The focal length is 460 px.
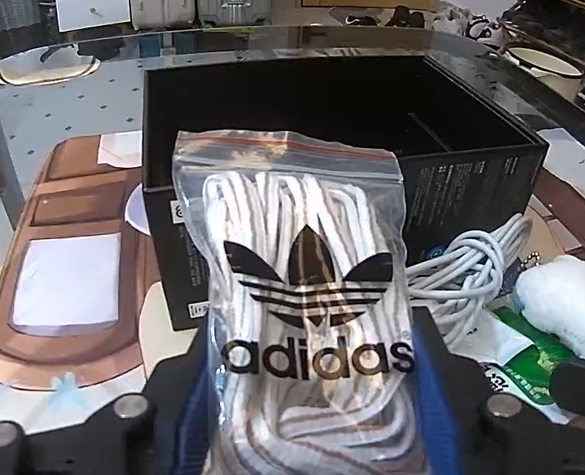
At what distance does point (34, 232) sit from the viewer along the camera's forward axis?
0.769 feet

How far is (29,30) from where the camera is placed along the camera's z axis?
170.8cm

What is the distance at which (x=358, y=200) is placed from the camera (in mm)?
137

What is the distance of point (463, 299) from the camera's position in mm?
159

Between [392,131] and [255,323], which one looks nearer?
[255,323]

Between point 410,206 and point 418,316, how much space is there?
0.255 ft

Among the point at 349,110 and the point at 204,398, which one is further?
the point at 349,110

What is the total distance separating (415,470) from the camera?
0.091 metres

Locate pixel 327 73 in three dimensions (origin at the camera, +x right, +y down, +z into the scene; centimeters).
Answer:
(2.0, -9.5, 25.2)

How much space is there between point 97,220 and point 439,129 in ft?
0.695

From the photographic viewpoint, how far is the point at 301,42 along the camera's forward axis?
0.526 m

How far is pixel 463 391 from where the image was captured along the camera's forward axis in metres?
0.084

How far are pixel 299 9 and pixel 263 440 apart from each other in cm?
257.4

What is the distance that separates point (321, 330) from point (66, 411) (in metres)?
0.119

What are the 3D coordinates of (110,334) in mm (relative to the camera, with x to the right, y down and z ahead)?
(-81, 44, 188)

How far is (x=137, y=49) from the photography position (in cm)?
49.8

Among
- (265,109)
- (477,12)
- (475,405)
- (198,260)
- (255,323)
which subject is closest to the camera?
(475,405)
